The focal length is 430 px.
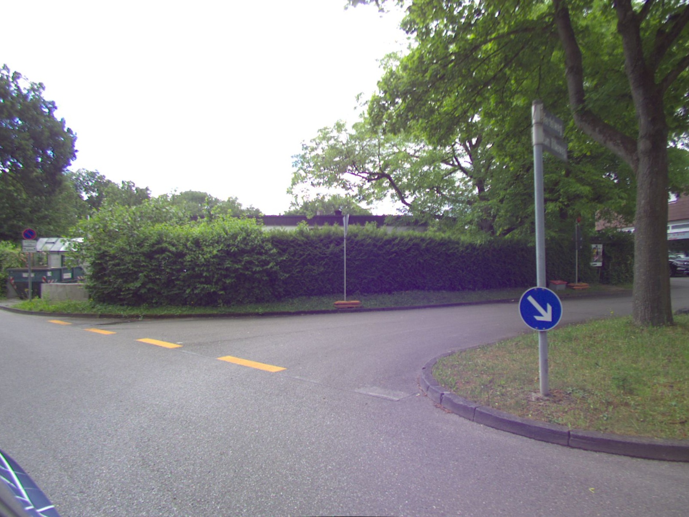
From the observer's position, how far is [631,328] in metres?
6.70

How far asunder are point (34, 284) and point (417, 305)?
59.6 feet

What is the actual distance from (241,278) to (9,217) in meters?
29.4

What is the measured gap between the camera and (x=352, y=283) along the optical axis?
15.3 meters

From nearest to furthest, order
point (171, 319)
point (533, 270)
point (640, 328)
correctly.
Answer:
point (640, 328) → point (171, 319) → point (533, 270)

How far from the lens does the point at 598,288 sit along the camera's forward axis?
1891 cm

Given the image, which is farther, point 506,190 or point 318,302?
point 506,190

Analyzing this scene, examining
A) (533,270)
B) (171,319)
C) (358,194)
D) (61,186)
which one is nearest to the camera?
(171,319)

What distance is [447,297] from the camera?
53.3 feet

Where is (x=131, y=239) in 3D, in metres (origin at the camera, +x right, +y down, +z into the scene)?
(-6.96, -0.60, 14.16)

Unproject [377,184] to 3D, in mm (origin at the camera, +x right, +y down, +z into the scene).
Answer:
(2099, -4633, 27485)

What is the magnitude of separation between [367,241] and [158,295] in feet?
23.5

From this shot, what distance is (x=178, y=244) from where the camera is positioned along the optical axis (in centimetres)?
1373

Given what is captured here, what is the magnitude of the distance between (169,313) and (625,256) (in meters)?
19.9

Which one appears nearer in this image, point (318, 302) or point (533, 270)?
point (318, 302)

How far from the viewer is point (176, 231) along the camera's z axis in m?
16.6

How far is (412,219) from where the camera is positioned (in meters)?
21.5

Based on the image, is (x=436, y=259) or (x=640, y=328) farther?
(x=436, y=259)

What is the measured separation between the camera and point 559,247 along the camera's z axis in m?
18.7

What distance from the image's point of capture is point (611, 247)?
68.0 feet

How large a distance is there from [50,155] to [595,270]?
142ft

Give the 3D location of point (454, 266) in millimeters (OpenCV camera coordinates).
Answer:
(4309, 303, 16828)

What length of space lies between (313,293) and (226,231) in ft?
11.6
